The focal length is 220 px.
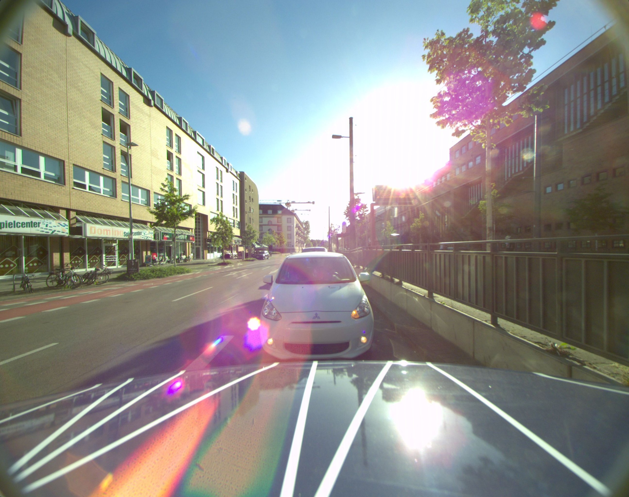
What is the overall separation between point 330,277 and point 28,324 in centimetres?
782

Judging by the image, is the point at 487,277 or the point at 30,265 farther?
the point at 30,265

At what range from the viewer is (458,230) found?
37960 mm

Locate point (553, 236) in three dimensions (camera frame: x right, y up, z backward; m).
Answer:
(27.07, 1.69, -25.15)

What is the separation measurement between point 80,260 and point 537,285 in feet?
82.7

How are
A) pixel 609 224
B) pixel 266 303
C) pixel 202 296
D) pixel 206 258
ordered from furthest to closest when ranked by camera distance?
pixel 206 258 > pixel 609 224 > pixel 202 296 > pixel 266 303

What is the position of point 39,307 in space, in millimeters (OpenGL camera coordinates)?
(-9544, -1942, -7620)

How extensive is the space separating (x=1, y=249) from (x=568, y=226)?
46.9 meters

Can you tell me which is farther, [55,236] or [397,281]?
[55,236]

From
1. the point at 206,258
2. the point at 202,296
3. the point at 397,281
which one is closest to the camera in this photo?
the point at 397,281

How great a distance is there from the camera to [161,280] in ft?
47.2

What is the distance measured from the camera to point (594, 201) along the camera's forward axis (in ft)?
62.9

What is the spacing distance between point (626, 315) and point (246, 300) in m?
7.61

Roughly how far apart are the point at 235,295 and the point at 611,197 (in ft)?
108

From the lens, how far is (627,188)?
62.6ft

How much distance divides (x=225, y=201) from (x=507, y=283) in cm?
4508

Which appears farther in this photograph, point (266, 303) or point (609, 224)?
point (609, 224)

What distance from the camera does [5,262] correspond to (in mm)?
13041

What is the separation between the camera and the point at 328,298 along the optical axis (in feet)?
10.9

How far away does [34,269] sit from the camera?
1431 cm

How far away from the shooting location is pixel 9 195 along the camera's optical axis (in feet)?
41.2

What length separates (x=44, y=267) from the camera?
15.0 metres

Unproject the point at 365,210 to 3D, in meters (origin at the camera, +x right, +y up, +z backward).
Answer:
(4.06, 3.27, -17.88)
